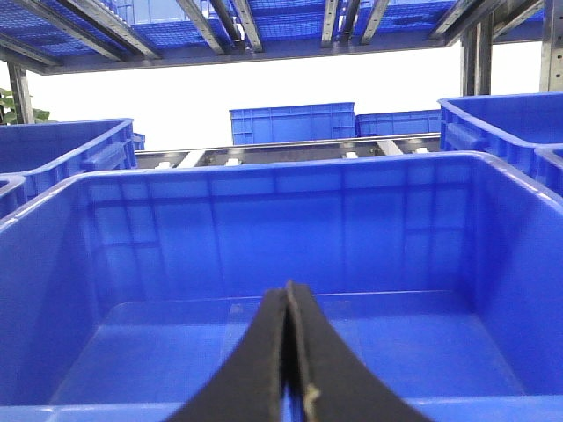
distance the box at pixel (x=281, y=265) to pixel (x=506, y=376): 23.3 centimetres
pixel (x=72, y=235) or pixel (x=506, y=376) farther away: Pixel (x=72, y=235)
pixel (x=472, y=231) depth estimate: 44.6 centimetres
